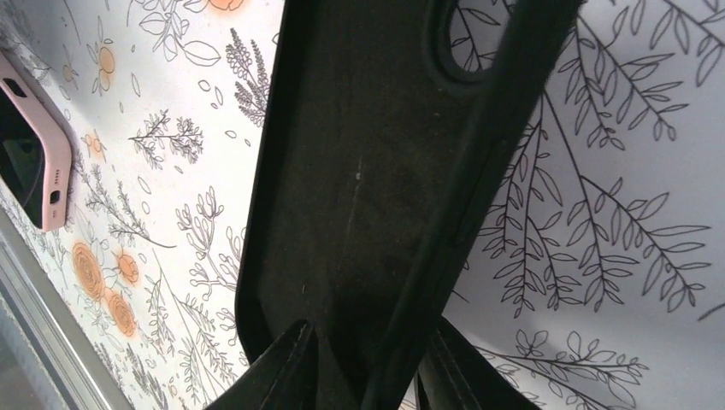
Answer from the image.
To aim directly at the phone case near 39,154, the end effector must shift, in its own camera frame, up.
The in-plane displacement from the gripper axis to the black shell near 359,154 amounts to 0.4 centimeters to the left and 4.4 centimeters up.
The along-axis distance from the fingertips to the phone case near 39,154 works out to 11.6 centimeters.
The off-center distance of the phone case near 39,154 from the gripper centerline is 18.3 centimeters to the left.
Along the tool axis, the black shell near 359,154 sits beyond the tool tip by 2.0 centimeters.
